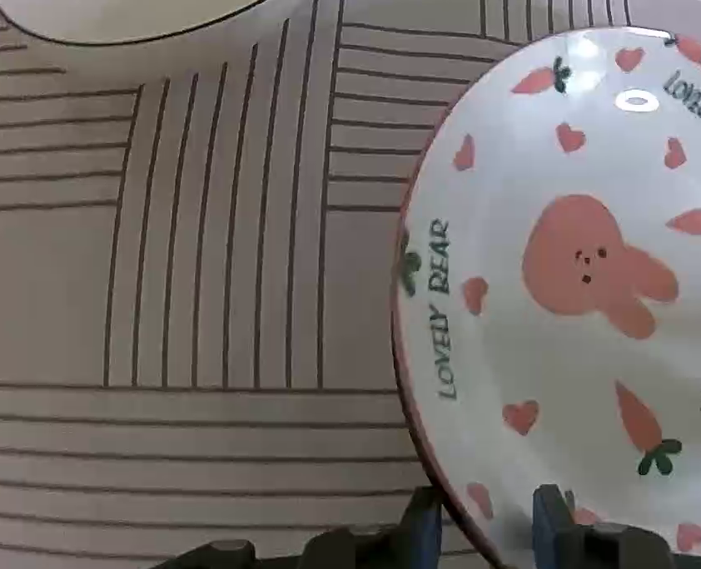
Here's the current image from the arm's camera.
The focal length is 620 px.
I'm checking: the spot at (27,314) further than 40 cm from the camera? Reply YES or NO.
NO
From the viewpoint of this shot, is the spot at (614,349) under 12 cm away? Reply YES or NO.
NO
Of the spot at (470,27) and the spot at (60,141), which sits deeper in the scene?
spot at (470,27)
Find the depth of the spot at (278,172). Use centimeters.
20.4
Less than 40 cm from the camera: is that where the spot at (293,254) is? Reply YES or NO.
YES
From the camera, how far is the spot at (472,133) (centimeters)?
18.0
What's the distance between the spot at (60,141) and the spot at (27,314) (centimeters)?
5.9
